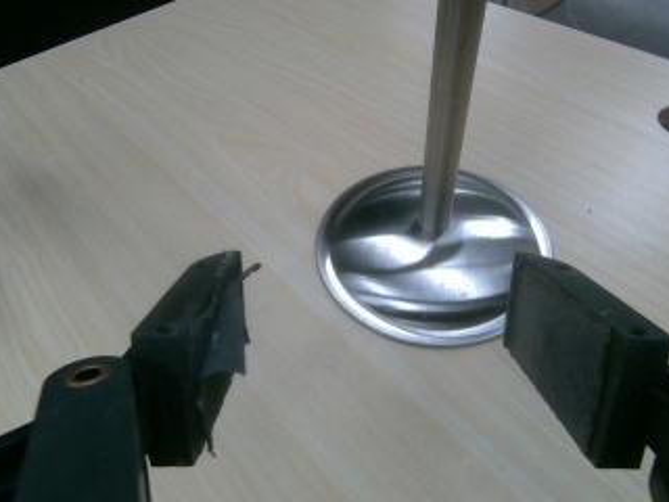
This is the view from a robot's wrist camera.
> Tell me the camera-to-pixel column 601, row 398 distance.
Roughly 7.1 cm from the viewpoint.
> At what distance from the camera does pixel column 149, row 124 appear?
It's 39.6 cm away.
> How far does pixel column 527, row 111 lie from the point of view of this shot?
Roughly 38.0 cm.
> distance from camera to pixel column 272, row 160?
Approximately 35.6 cm.
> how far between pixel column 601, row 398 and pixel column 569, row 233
I'd say 25.5 cm.
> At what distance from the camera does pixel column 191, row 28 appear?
It's 50.6 cm away.
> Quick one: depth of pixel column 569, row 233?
It's 29.7 cm away.
